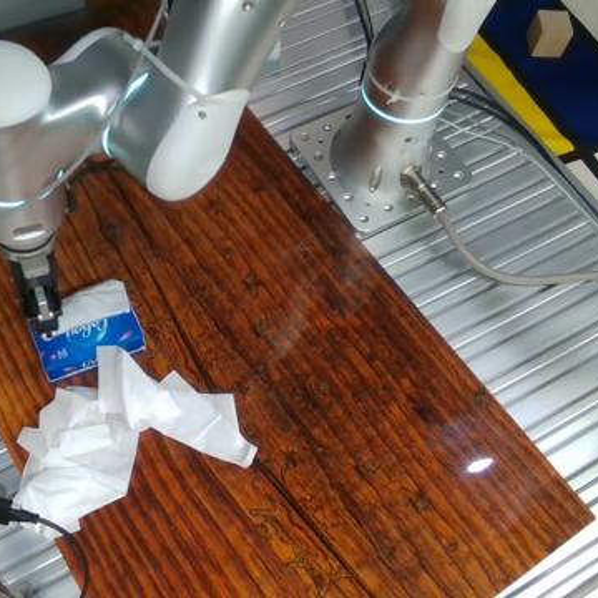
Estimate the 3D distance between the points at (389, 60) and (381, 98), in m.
0.065
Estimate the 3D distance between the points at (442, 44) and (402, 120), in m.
0.143
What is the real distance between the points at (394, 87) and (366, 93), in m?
0.066
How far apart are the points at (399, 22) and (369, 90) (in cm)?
12.2
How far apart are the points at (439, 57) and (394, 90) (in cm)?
8.2
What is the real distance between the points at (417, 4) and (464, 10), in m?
0.059
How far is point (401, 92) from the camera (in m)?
1.033
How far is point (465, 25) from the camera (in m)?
0.917
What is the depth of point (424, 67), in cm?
98.7
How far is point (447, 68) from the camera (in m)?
0.995
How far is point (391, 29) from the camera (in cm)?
99.5
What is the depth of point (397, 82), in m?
1.023
